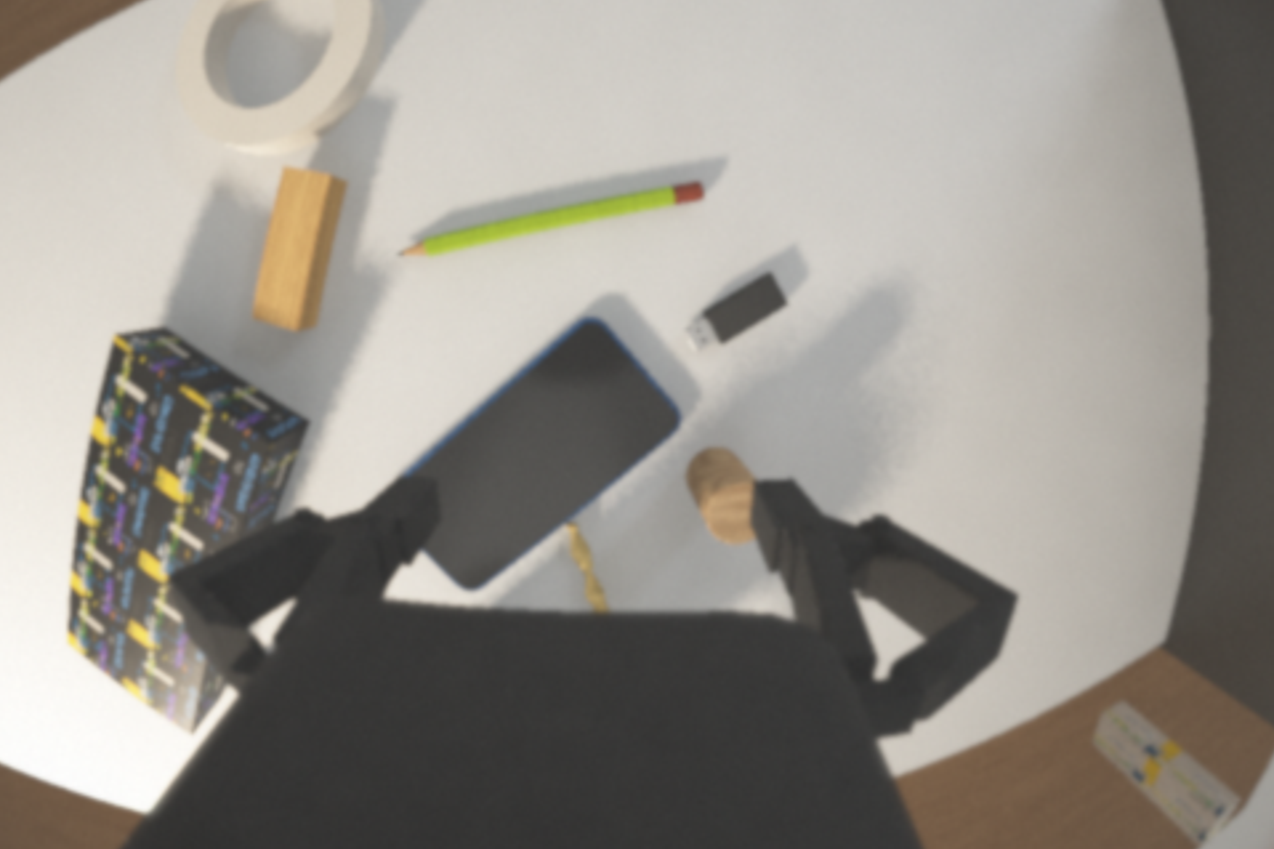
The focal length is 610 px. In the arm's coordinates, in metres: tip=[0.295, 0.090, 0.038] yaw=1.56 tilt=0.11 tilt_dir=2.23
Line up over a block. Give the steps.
Block: at (299, 248)
Where the gripper would land: (585, 398)
Error right in the picture ≈ -0.132 m
Error up in the picture ≈ 0.073 m
Picture right, in the arm's axes = (cos(yaw), sin(yaw)) = (cos(1.56), sin(1.56)) = (0.011, 1.000)
Picture up, in the arm's axes = (-sin(yaw), cos(yaw)) = (-1.000, 0.011)
Move = error right · picture right + error up · picture up = -0.132 · (0.011, 1.000) + 0.073 · (-1.000, 0.011) = (-0.074, -0.131) m
Target = tip + move = (0.295, 0.090) + (-0.074, -0.131) = (0.221, -0.041) m
Length of the move = √((-0.074)² + (-0.131)²) = 0.150 m
Already lined up (within 0.02 m)? 0.150 ≥ 0.02, so no
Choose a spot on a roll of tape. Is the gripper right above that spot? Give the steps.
Roll of tape: at (331, 81)
Where the gripper would land: (585, 398)
Error right in the picture ≈ -0.118 m
Error up in the picture ≈ 0.151 m
Picture right, in the arm's axes = (cos(yaw), sin(yaw)) = (cos(1.56), sin(1.56)) = (0.011, 1.000)
Picture up, in the arm's axes = (-sin(yaw), cos(yaw)) = (-1.000, 0.011)
Move = error right · picture right + error up · picture up = -0.118 · (0.011, 1.000) + 0.151 · (-1.000, 0.011) = (-0.152, -0.116) m
Target = tip + move = (0.295, 0.090) + (-0.152, -0.116) = (0.143, -0.026) m
Length of the move = √((-0.152)² + (-0.116)²) = 0.191 m
Lined up (within 0.02 m)? 0.191 ≥ 0.02, so no
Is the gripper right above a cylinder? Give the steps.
Cylinder: at (722, 493)
Where the gripper would land: (585, 398)
Error right in the picture ≈ 0.055 m
Error up in the picture ≈ -0.031 m
Picture right, in the arm's axes = (cos(yaw), sin(yaw)) = (cos(1.56), sin(1.56)) = (0.011, 1.000)
Picture up, in the arm's axes = (-sin(yaw), cos(yaw)) = (-1.000, 0.011)
Move = error right · picture right + error up · picture up = 0.055 · (0.011, 1.000) + (-0.031) · (-1.000, 0.011) = (0.032, 0.055) m
Target = tip + move = (0.295, 0.090) + (0.032, 0.055) = (0.327, 0.145) m
Length of the move = √(0.032² + 0.055²) = 0.064 m
Lined up (within 0.02 m)? 0.064 ≥ 0.02, so no
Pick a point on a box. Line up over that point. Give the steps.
Box: at (166, 509)
Where the gripper would land: (585, 398)
Error right in the picture ≈ -0.211 m
Error up in the picture ≈ -0.050 m
Picture right, in the arm's axes = (cos(yaw), sin(yaw)) = (cos(1.56), sin(1.56)) = (0.011, 1.000)
Picture up, in the arm's axes = (-sin(yaw), cos(yaw)) = (-1.000, 0.011)
Move = error right · picture right + error up · picture up = -0.211 · (0.011, 1.000) + (-0.050) · (-1.000, 0.011) = (0.048, -0.212) m
Target = tip + move = (0.295, 0.090) + (0.048, -0.212) = (0.343, -0.122) m
Length of the move = √(0.048² + (-0.212)²) = 0.217 m
Already lined up (within 0.02 m)? 0.217 ≥ 0.02, so no
